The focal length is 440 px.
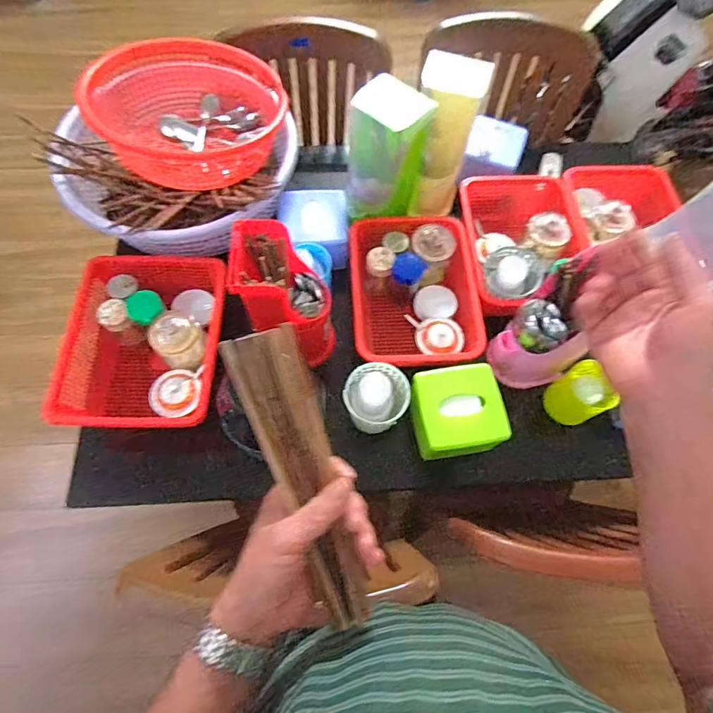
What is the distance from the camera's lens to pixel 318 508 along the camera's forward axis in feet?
1.087

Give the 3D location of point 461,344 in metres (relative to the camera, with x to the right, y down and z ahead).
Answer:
(0.186, -0.022, 0.783)

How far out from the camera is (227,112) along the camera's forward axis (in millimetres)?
880

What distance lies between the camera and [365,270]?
0.820 metres

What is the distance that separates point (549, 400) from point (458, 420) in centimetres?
19.9

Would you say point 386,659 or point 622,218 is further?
point 622,218

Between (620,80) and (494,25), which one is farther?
(620,80)

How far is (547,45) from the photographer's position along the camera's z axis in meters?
0.934

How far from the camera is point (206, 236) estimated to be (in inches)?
30.89

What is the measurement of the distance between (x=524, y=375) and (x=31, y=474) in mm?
1893

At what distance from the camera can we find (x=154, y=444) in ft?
2.689

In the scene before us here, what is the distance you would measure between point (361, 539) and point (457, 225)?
0.653 meters

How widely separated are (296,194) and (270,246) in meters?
0.290

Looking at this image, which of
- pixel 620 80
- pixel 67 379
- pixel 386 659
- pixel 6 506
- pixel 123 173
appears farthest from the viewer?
pixel 6 506

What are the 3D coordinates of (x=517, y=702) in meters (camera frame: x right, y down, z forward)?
(0.100, 0.215, 0.273)

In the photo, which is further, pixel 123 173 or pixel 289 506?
pixel 123 173

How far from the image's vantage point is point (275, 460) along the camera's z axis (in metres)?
0.349

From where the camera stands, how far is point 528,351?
708mm

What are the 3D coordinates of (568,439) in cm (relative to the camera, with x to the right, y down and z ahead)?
(46.0, 18.1, 95.5)

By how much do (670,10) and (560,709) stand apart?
4.698ft

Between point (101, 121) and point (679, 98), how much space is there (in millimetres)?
1658

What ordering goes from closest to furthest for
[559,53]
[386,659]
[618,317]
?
[386,659]
[618,317]
[559,53]

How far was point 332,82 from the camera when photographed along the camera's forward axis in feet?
3.205
